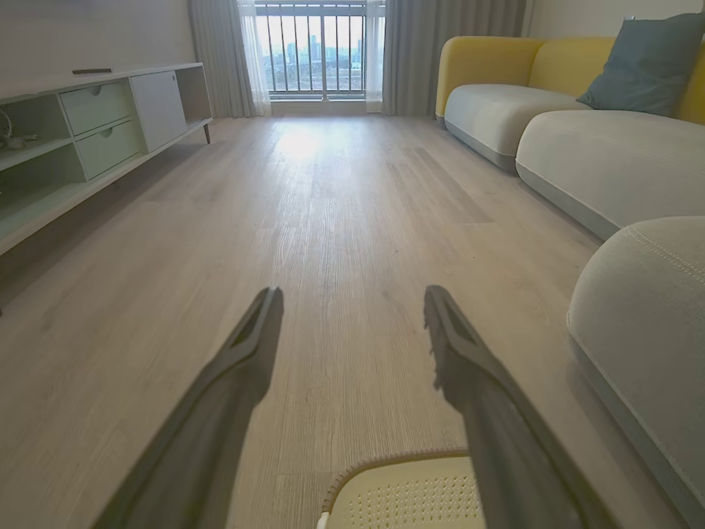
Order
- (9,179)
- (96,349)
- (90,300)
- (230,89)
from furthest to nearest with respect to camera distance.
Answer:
(230,89), (9,179), (90,300), (96,349)

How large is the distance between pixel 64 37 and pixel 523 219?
206.6 cm

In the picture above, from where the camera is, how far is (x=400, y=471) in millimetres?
438

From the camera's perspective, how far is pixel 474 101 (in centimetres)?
211.2

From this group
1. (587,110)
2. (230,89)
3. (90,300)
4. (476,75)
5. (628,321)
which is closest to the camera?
(628,321)

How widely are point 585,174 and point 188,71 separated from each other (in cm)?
205.9

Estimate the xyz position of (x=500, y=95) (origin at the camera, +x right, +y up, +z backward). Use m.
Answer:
(0.833, 0.957, -1.970)

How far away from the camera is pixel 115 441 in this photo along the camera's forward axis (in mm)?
634

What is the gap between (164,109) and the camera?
1.650m

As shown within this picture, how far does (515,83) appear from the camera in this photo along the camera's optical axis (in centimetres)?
250.9

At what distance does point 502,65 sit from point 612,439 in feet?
8.578

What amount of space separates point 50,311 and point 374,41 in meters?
3.263

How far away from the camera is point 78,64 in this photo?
1573mm

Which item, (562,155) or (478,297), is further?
(562,155)

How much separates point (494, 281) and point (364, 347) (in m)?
0.458

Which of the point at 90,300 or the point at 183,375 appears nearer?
the point at 183,375

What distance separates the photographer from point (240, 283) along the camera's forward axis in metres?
1.032

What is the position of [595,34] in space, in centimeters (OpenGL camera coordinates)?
(163.2, 154.7, -225.9)

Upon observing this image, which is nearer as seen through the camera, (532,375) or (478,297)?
(532,375)

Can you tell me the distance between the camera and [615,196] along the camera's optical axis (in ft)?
3.512

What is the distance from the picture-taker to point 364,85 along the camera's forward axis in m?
3.380

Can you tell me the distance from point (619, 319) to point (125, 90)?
5.596 ft

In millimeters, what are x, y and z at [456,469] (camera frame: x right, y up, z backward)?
(128, -253, -445)
